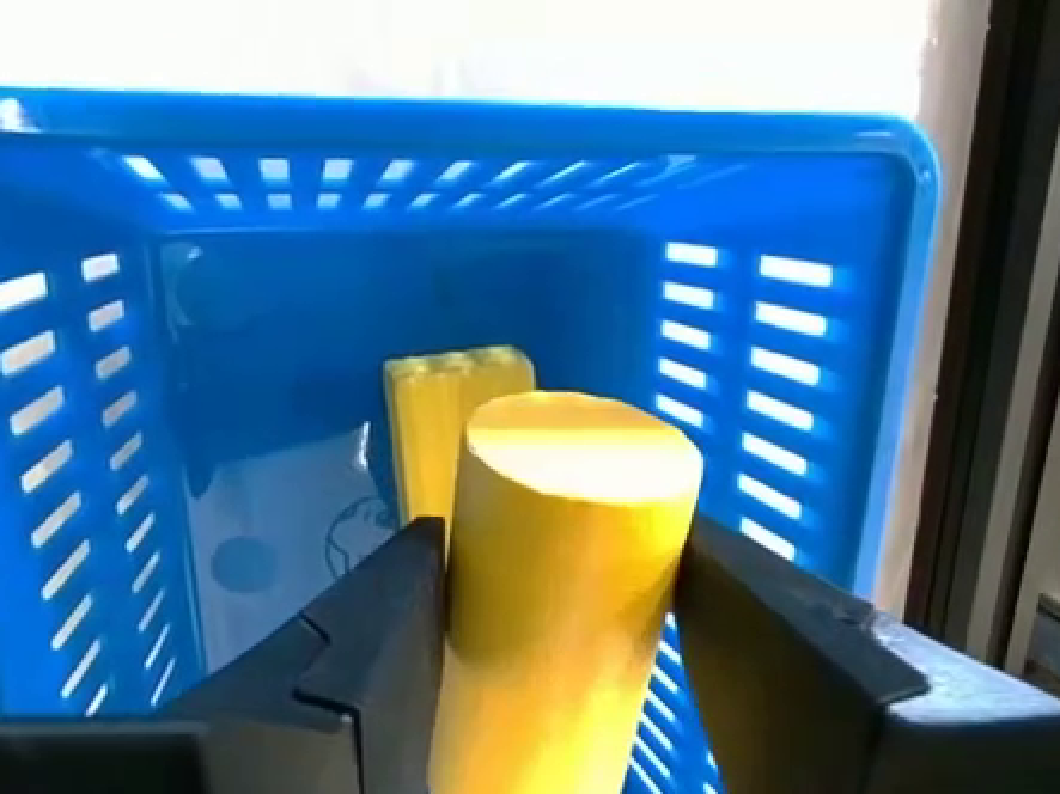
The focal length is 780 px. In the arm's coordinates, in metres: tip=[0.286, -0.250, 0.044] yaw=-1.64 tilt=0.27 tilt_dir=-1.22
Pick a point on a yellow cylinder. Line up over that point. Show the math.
Yellow cylinder: pixel (556, 608)
Going straight down, the gripper lands at: (577, 553)
Error right in the picture ≈ -0.009 m
Error up in the picture ≈ 0.002 m
Picture right, in the arm's axes = (cos(yaw), sin(yaw)) = (cos(-1.64), sin(-1.64)) = (-0.069, -0.998)
Picture up, in the arm's axes = (-sin(yaw), cos(yaw)) = (0.998, -0.069)
Move = error right × picture right + error up × picture up = -0.009 × (-0.069, -0.998) + 0.002 × (0.998, -0.069) = (0.003, 0.009) m
New position = tip + move = (0.286, -0.250) + (0.003, 0.009) = (0.289, -0.241) m
Distance to move = √(0.003² + 0.009²) = 0.009 m
Lined up before the move (within 0.02 m)? 0.009 < 0.02, so yes
